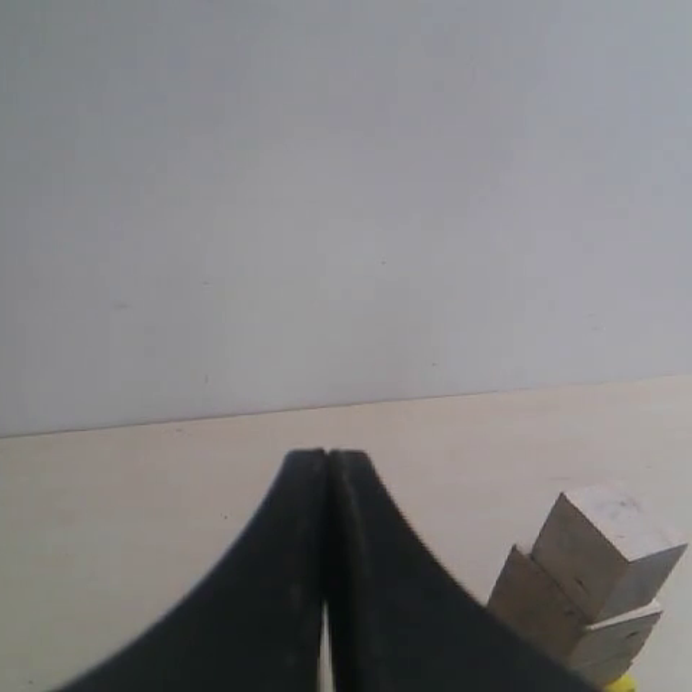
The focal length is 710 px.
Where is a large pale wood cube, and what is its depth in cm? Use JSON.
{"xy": [609, 555], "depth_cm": 28.3}
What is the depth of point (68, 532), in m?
0.54
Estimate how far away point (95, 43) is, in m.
0.47
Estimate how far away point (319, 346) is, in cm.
68.9
